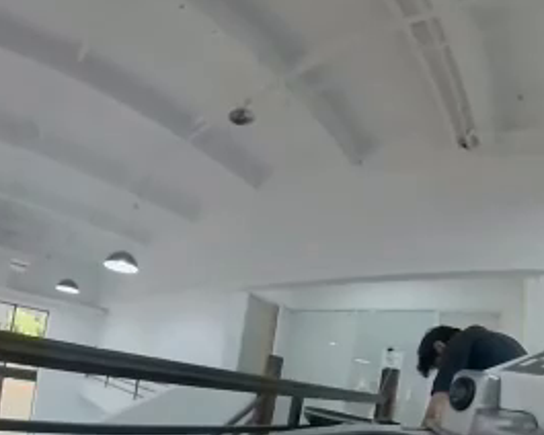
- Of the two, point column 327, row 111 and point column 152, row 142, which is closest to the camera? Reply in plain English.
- Looks like point column 327, row 111.
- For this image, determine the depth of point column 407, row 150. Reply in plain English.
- About 12.1 ft.
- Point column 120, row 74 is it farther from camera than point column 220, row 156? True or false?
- false
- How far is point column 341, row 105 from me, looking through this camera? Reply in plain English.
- Close to 11.3 ft.
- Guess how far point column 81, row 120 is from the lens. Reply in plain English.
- It's about 11.8 ft away.
